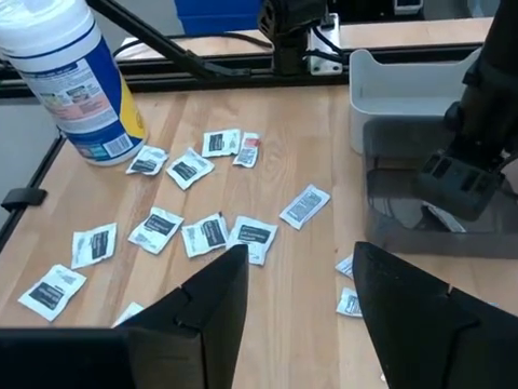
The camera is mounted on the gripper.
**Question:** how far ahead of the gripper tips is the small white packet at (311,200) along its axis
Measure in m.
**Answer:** 0.314 metres

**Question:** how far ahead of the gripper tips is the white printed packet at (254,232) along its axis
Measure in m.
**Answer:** 0.279 metres

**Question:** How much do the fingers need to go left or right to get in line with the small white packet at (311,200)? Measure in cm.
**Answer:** right 4.7 centimetres

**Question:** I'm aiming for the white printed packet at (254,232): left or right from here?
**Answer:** left

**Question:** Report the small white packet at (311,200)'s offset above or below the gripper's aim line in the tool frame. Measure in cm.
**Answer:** down 10.2 centimetres

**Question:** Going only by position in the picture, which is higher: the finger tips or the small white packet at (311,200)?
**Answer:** the small white packet at (311,200)

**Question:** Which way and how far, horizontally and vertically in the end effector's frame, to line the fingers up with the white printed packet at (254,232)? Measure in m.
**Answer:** left 0.024 metres and down 0.130 metres

